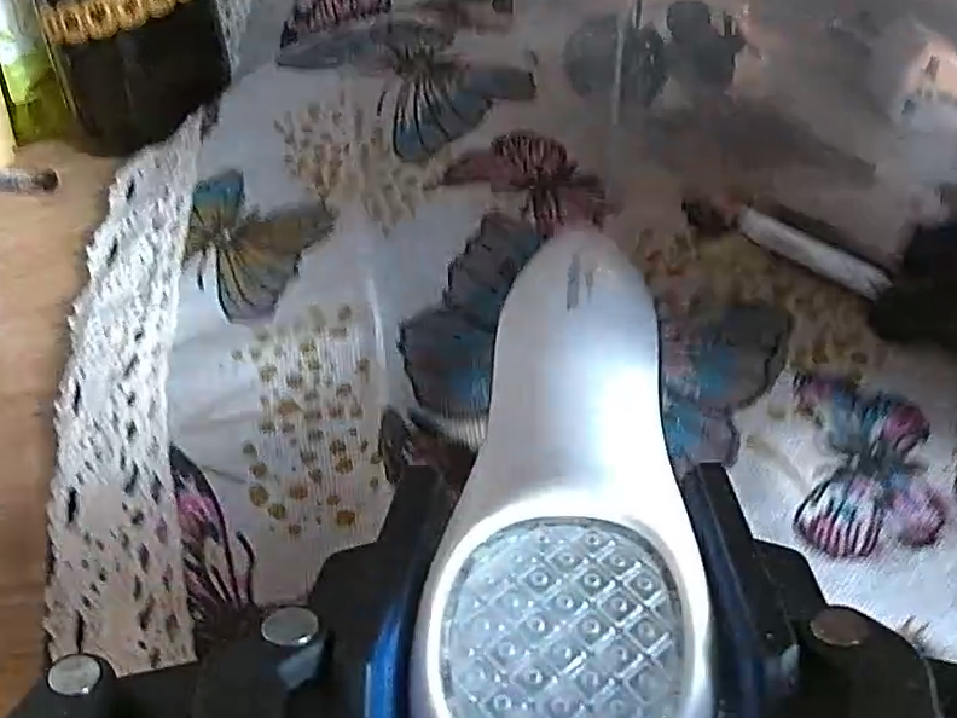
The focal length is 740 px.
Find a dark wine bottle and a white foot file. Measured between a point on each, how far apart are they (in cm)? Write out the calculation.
Dark wine bottle: at (133, 44), depth ≈ 21.1 cm
White foot file: at (563, 682), depth ≈ 7.8 cm
Offset in the image plane ≈ 19.7 cm
Depth offset = 21.1 - 7.8 = 13.3 cm
Distance = sqrt(offset in the image plane^2 + depth offset^2) = sqrt(19.7^2 + 13.3^2) = 23.8 cm
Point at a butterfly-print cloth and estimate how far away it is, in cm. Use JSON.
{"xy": [328, 245], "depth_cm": 19.1}
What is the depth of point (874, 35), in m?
0.186
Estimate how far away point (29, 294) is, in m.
0.185
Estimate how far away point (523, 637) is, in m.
0.082
